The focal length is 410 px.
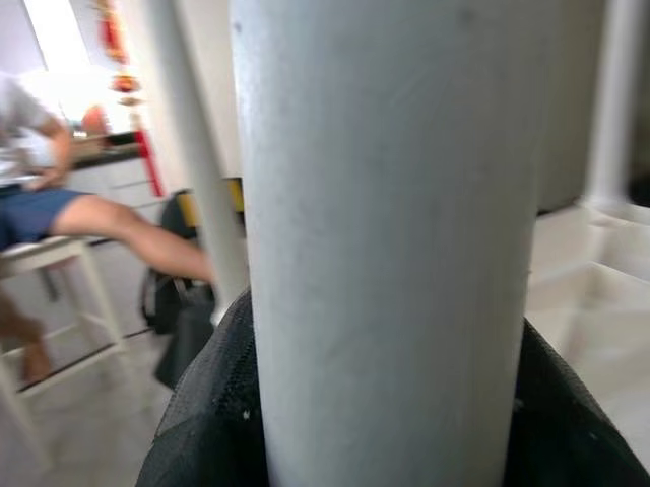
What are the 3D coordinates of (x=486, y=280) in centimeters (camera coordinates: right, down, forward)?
(2.2, 0.6, 5.7)

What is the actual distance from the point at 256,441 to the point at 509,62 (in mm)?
60

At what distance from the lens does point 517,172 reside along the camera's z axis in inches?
2.06

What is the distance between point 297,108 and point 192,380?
43mm

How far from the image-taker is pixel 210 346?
0.223 feet

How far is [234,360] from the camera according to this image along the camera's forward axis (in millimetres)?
63

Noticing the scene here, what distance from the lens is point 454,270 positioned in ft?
0.179

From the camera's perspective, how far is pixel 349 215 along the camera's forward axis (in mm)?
52

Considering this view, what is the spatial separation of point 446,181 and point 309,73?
0.83 inches

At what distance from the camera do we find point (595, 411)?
0.063m

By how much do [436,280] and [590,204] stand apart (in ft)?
1.713

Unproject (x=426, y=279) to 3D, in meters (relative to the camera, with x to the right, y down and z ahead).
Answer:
(0.013, 0.005, 0.054)

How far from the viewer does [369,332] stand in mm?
55

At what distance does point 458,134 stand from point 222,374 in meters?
0.047

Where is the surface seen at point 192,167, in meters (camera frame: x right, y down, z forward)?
(-0.117, -0.064, 0.362)

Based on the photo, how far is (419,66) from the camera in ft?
0.152

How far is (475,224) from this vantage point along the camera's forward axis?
0.175 feet
